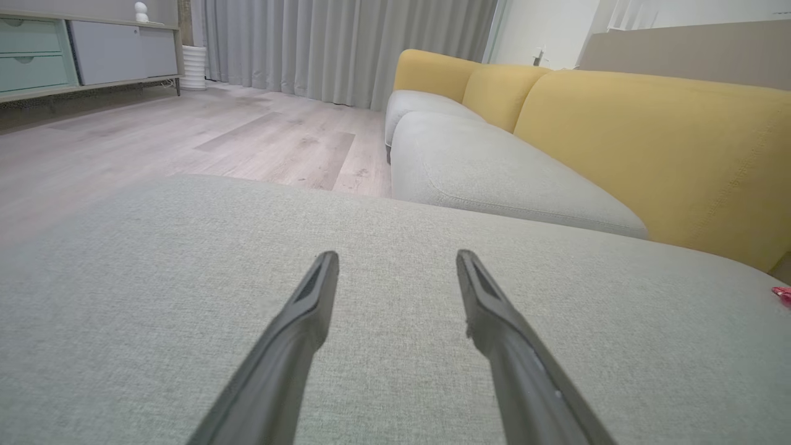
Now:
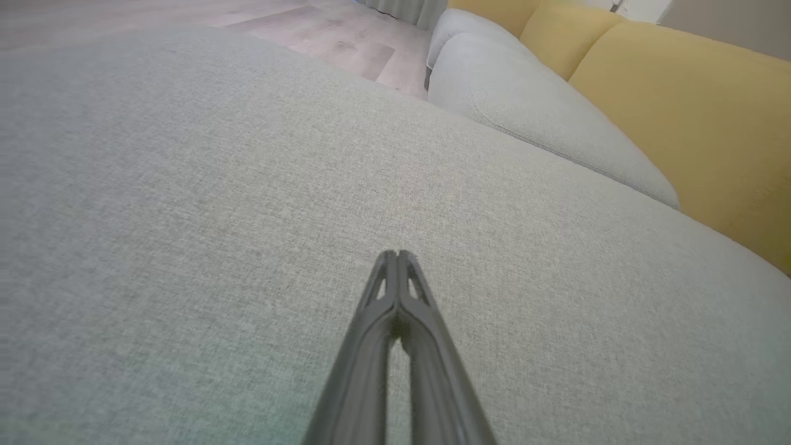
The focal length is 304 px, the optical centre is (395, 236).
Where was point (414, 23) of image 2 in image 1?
[368, 107]
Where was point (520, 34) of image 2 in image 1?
[462, 100]
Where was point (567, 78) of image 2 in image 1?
[512, 130]
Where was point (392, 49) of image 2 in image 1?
[352, 135]
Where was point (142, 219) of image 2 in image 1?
[114, 428]
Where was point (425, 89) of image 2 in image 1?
[388, 164]
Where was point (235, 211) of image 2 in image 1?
[202, 392]
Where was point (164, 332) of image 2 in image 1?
out of view
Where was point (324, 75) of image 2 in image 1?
[281, 204]
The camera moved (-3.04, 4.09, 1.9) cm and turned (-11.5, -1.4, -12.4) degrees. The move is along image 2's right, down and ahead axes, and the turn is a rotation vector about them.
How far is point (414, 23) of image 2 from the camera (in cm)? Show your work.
In image 1: (368, 107)
Lens distortion: small
With the camera's turn undone = (368, 107) rotated by (11.5, 1.4, 12.4) degrees = (411, 25)
Shift in x = 411 - 414 = -3 px, too small to triangulate
Depth by eye ≈ 299.6 cm
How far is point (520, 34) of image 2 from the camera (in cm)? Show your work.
In image 1: (462, 100)
Lens distortion: small
With the camera's turn undone = (462, 100) rotated by (11.5, 1.4, 12.4) degrees = (516, 39)
Shift in y = 39 - 34 = 5 px, too small to triangulate
Depth by eye ≈ 225.4 cm
